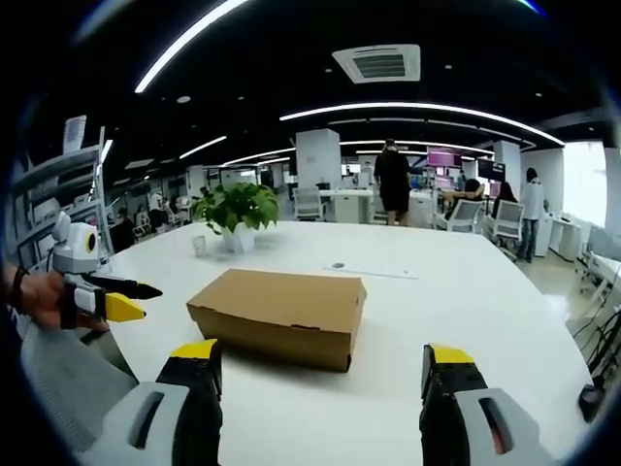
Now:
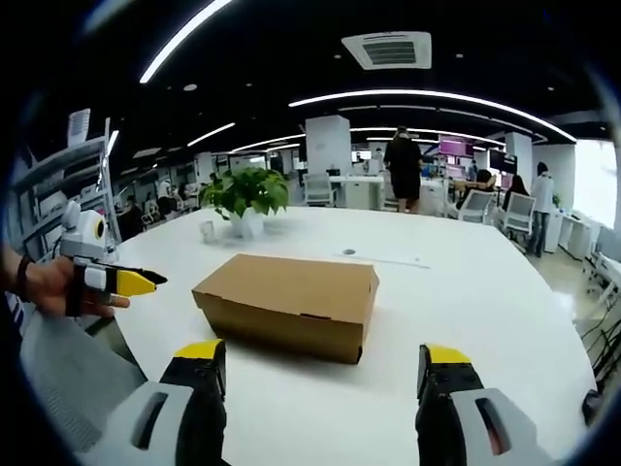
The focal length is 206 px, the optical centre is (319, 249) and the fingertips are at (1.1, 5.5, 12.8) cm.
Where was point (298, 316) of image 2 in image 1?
[289, 327]
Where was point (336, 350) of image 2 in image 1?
[325, 359]
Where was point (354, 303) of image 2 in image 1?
[342, 315]
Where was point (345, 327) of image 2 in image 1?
[334, 337]
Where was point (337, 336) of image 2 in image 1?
[326, 345]
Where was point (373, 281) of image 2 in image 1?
[360, 293]
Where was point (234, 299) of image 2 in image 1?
[227, 312]
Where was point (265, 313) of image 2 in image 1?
[257, 324]
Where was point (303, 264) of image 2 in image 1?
[293, 278]
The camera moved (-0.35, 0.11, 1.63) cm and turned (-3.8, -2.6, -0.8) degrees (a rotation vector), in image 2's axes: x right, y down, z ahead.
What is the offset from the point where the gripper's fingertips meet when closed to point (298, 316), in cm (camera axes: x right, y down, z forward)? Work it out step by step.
Same point in image 1: (289, 327)
Lens distortion: small
Without the rotation = (289, 327) rotated by (3.8, 2.6, 0.8) degrees = (298, 311)
Disparity in y = 311 - 316 = -5 px, too small to triangulate
Depth ≈ 25.4 cm
Right of the camera ≈ -2.8 cm
Down from the camera ≈ 8.6 cm
From the fingertips = (right, down, depth) - fingertips = (-2.8, 8.6, 25.4) - (1.1, 5.5, 12.8) = (-3.9, 3.1, 12.6) cm
Between the fingers? no
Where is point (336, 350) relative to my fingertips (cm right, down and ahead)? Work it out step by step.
Same point in image 1: (325, 359)
Lens distortion: small
Without the rotation = (325, 359) rotated by (3.8, 2.6, 0.8) degrees = (333, 342)
Disparity in y = 342 - 350 = -8 px, too small to triangulate
Depth ≈ 26.8 cm
Right of the camera ≈ 2.3 cm
Down from the camera ≈ 14.5 cm
From the fingertips = (right, down, depth) - fingertips = (2.3, 14.5, 26.8) - (1.1, 5.5, 12.8) = (1.2, 9.0, 14.0) cm
Between the fingers? no
